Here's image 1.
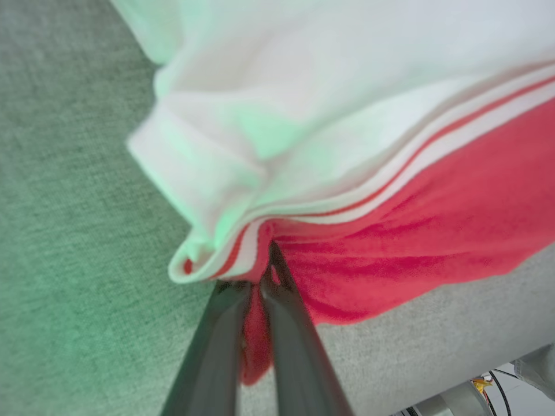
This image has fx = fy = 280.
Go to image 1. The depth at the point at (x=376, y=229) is 102mm.
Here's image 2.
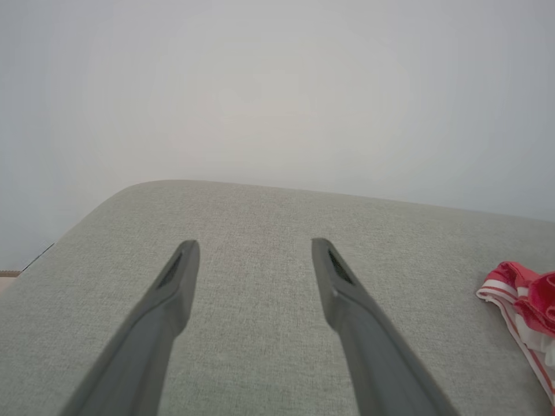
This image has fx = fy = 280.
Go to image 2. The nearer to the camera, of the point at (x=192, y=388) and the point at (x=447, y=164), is the point at (x=192, y=388).
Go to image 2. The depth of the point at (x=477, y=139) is 570mm.
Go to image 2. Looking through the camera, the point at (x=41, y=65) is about 509mm away.
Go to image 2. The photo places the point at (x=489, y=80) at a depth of 512mm.
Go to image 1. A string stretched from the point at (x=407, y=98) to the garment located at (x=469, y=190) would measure 46mm.
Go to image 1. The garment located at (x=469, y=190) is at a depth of 106mm.
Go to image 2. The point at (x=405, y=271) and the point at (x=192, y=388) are 223mm apart.
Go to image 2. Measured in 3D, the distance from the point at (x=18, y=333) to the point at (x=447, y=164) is 704mm.
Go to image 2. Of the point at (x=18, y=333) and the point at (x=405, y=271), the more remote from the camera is the point at (x=405, y=271).
